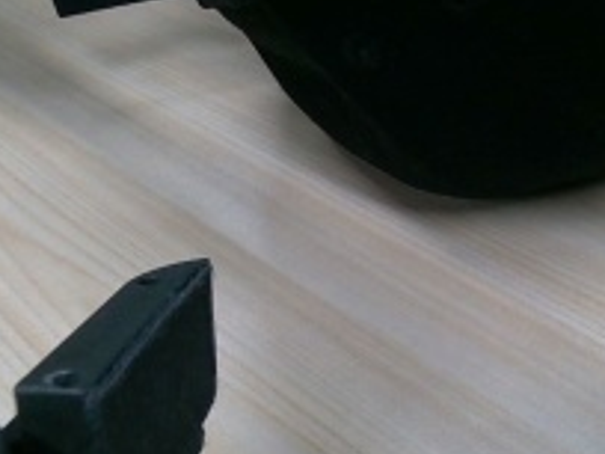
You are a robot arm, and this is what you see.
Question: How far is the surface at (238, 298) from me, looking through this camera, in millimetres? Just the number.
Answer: 174

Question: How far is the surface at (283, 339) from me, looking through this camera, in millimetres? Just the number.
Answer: 163

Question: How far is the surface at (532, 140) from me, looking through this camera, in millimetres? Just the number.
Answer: 164

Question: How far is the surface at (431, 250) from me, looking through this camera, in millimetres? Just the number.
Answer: 177

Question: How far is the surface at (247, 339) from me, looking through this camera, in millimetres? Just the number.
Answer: 164

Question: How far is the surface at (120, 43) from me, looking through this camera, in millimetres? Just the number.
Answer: 272

